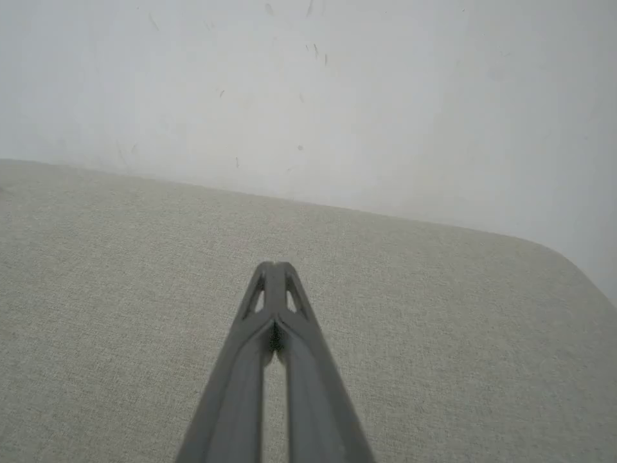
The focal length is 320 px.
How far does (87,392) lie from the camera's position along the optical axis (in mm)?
208

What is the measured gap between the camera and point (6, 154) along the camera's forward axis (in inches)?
26.43

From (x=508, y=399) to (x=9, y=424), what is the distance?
36.2 centimetres

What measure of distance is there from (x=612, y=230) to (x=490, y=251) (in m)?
0.350

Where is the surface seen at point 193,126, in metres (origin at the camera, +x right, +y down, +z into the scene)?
(-0.221, -0.201, 0.588)

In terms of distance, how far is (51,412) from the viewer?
0.196m

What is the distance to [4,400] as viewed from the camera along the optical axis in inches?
7.65

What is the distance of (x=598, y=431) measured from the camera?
0.817 ft

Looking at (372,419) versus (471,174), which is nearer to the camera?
(372,419)

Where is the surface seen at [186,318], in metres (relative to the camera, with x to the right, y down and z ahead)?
(-0.105, 0.075, 0.264)

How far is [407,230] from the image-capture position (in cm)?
45.5

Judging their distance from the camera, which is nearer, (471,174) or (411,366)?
(411,366)

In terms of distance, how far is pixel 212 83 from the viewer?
0.540m

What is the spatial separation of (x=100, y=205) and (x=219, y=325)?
261mm

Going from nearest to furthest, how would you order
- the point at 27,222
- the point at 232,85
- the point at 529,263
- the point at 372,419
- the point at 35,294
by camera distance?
1. the point at 372,419
2. the point at 35,294
3. the point at 27,222
4. the point at 529,263
5. the point at 232,85

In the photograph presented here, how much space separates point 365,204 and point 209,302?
0.426m

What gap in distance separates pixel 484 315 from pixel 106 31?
2.297 feet

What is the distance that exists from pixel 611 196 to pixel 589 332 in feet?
1.208

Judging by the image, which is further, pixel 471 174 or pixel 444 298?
pixel 471 174

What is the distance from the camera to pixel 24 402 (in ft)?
0.643

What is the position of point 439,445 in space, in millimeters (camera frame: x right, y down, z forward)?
(89, 146, 221)

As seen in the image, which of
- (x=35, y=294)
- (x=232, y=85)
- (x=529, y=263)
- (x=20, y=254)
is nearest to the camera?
(x=35, y=294)

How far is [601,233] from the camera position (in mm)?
616
